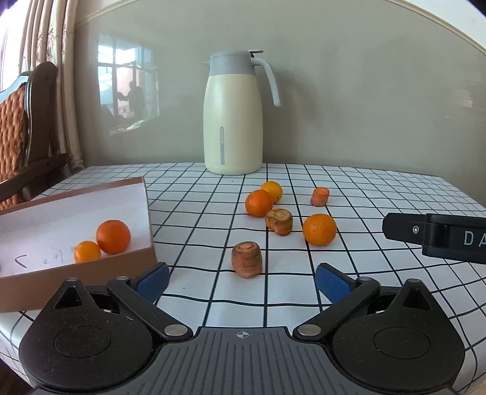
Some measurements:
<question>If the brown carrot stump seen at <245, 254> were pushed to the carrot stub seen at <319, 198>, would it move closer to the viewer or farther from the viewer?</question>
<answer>farther</answer>
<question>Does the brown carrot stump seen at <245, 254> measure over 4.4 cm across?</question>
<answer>No.</answer>
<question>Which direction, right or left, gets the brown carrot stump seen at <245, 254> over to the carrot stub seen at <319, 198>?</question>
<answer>right</answer>
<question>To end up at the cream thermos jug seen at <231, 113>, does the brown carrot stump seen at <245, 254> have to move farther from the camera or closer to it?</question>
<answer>farther</answer>
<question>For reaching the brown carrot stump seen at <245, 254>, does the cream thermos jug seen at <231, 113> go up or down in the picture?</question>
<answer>down</answer>
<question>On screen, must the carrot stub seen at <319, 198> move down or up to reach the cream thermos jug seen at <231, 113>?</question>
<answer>up</answer>
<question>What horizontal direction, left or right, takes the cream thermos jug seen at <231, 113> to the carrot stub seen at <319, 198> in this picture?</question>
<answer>right</answer>
